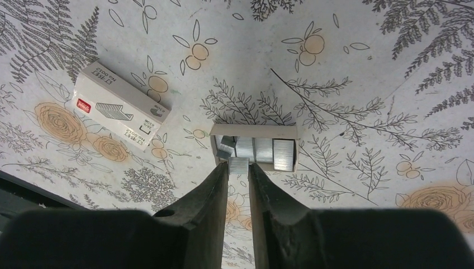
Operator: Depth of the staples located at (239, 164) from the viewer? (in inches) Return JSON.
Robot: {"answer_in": 6.1}
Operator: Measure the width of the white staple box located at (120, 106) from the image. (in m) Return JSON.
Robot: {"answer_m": 0.033}
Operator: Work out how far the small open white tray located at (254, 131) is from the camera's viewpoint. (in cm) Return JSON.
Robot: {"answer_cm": 15.3}
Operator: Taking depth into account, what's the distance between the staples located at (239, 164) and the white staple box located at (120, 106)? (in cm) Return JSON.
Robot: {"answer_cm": 8.1}
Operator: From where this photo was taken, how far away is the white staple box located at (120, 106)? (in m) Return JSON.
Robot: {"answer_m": 0.147}
